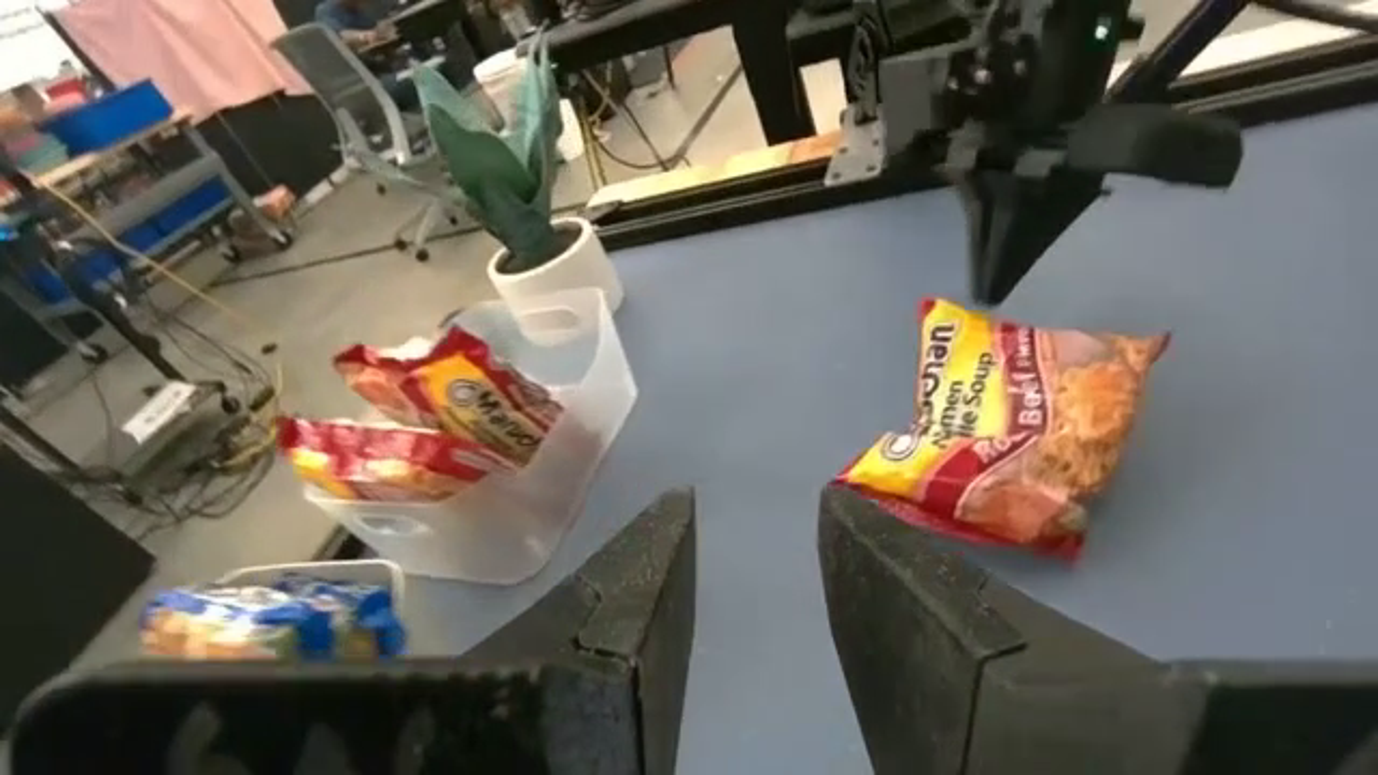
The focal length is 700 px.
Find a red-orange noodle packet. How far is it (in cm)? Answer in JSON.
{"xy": [1013, 420], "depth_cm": 30.2}
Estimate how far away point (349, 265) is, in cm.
390.1
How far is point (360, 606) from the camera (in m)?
0.303
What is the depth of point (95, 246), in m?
2.706
